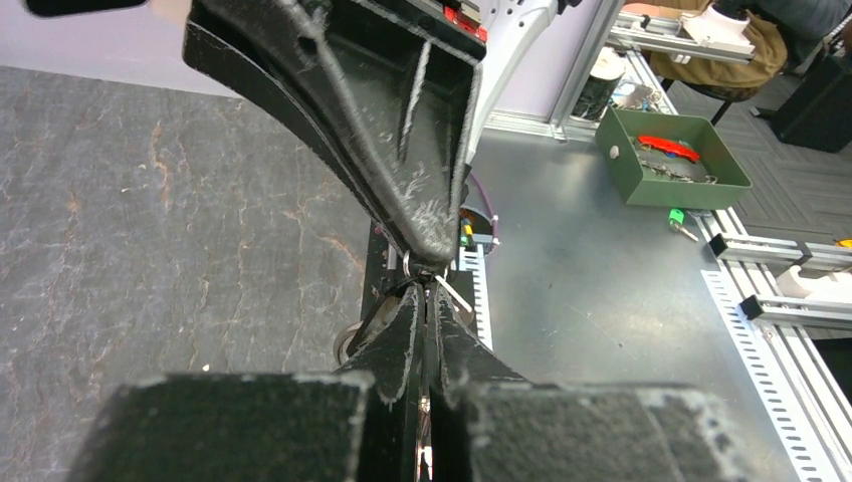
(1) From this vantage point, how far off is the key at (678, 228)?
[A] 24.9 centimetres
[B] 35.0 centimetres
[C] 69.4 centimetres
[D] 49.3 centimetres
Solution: C
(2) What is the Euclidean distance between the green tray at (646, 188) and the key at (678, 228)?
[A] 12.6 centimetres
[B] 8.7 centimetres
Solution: B
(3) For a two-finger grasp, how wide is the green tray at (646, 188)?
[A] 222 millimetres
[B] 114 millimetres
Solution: A
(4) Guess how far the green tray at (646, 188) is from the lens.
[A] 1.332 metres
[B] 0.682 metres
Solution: B
